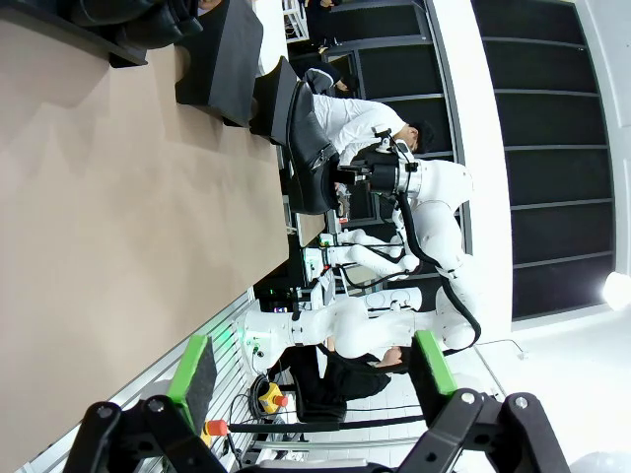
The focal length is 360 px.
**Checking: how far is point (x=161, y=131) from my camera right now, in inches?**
Roughly 20 inches from the viewpoint.

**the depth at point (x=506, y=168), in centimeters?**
The depth is 375 centimeters.

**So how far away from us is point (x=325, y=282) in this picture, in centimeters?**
Roughly 266 centimeters.

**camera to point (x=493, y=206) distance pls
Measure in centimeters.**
Around 384 centimeters.

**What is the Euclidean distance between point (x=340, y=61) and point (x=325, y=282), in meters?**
That's roughly 3.05 meters.

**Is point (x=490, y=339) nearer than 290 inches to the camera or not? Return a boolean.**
true

